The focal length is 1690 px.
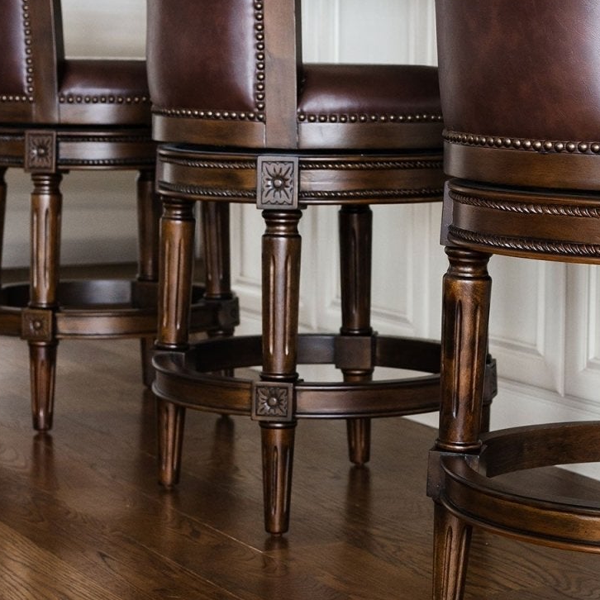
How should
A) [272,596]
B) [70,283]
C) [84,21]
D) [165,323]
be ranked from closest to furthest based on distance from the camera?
[272,596]
[165,323]
[70,283]
[84,21]

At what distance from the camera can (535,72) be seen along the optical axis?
1.63 meters

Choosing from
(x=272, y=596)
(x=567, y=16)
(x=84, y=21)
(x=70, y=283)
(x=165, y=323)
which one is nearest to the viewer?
(x=567, y=16)

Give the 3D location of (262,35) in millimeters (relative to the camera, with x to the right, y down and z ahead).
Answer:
(-51, -352, 2233)

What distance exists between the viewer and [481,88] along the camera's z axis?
171 centimetres

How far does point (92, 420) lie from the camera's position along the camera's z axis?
303 centimetres

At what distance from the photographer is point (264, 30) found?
2.23 metres

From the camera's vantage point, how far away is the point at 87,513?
7.86ft

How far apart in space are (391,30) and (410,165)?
0.78 metres

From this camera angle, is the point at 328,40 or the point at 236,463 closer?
the point at 236,463

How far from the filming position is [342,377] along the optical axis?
2.89m

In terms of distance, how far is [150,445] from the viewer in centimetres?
283

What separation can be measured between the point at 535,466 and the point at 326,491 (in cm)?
63

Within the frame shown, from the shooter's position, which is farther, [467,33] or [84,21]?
[84,21]

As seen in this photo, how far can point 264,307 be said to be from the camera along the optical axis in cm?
230

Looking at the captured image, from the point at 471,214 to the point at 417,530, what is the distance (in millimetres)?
676

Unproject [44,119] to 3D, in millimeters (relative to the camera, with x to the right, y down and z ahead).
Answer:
(-432, -306, 2868)

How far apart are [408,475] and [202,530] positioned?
0.45 metres

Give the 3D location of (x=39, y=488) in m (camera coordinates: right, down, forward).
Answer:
(-0.38, 0.28, 2.54)

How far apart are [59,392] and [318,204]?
1221mm

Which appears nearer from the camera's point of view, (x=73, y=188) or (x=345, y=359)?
(x=345, y=359)

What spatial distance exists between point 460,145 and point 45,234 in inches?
50.3

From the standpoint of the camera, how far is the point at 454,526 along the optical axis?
6.07ft
